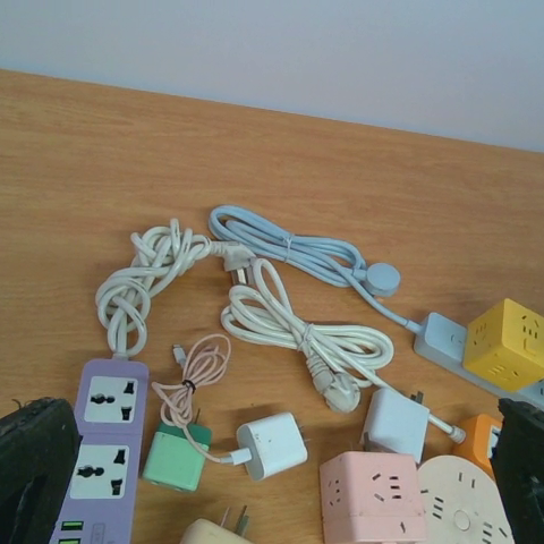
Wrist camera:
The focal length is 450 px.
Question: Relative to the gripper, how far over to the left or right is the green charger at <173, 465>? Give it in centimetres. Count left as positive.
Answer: 7.9

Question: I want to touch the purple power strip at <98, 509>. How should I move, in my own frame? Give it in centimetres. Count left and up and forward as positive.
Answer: 12.0, -19.3, 11.5

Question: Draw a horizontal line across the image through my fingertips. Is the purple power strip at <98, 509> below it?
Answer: yes

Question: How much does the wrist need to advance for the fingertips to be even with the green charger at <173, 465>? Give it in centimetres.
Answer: 15.1

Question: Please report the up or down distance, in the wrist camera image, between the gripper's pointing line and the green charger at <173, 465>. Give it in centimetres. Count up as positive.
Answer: -19.3

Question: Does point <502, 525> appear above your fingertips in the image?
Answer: no

